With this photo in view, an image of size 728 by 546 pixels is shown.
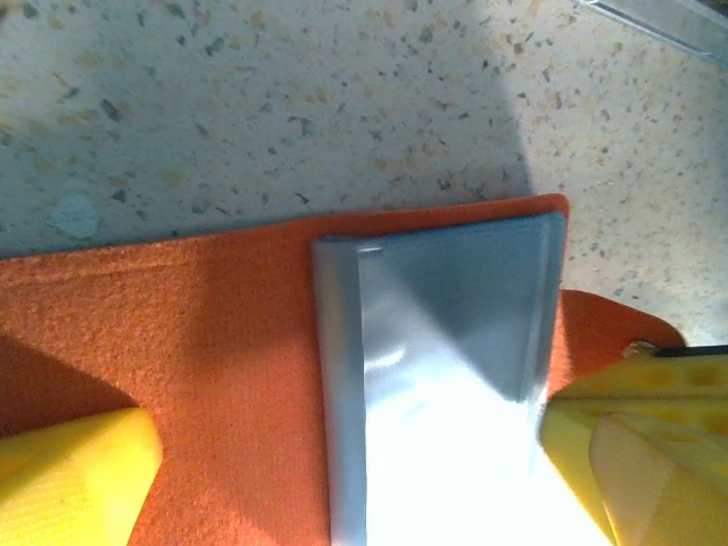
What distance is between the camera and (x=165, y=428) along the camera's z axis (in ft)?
0.307

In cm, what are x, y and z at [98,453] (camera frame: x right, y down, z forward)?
(-4.6, 3.1, 7.6)

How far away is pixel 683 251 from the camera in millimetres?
178

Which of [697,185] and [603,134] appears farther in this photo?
[697,185]

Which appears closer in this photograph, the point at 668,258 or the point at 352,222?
the point at 352,222

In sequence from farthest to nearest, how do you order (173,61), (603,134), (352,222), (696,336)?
(696,336)
(603,134)
(352,222)
(173,61)

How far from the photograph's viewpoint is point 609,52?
0.428ft

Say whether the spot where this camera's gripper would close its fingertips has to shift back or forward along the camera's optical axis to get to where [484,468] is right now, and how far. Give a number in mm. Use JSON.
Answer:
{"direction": "forward", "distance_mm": 33}

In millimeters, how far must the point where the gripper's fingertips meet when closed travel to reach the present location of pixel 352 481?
23

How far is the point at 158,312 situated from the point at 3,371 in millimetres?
27

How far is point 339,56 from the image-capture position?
0.308ft

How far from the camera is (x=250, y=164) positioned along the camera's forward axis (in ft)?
0.298

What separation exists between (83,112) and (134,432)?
0.198 feet

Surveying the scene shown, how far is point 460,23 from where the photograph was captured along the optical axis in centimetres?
10.5

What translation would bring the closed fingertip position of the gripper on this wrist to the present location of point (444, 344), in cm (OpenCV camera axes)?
(1.8, -1.7, 1.4)

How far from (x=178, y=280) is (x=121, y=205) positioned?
1.7cm

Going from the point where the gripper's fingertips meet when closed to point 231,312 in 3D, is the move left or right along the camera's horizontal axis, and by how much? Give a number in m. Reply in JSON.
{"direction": "left", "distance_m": 0.029}

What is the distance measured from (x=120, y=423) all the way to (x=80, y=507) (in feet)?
0.049

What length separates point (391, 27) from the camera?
98mm

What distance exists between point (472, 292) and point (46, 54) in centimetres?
9.5

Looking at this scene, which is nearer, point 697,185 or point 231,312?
point 231,312

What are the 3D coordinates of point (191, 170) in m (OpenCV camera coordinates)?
(-0.034, -0.020, 0.086)

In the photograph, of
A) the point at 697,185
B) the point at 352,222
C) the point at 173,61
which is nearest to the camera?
the point at 173,61

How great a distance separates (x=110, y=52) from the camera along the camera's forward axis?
0.076 m

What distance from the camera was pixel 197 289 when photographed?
8.9cm

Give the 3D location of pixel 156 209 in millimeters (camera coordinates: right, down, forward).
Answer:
(-40, -12, 85)
